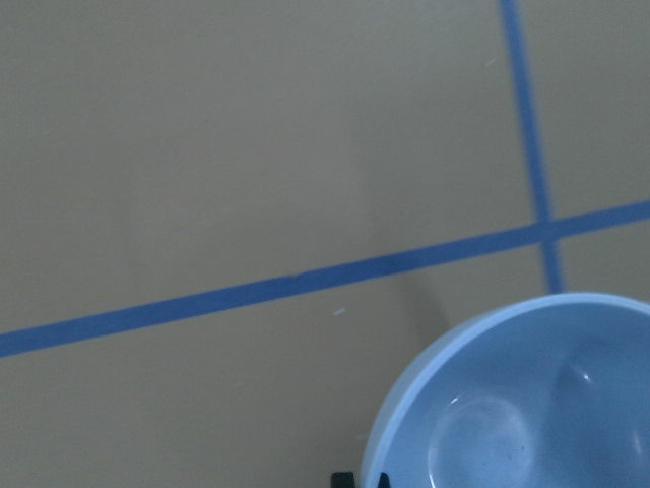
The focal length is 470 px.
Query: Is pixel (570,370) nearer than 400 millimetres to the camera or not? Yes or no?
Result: yes
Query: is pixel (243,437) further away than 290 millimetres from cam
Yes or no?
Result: no
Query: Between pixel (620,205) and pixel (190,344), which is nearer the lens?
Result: pixel (190,344)
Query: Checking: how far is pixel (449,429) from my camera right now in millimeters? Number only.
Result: 196
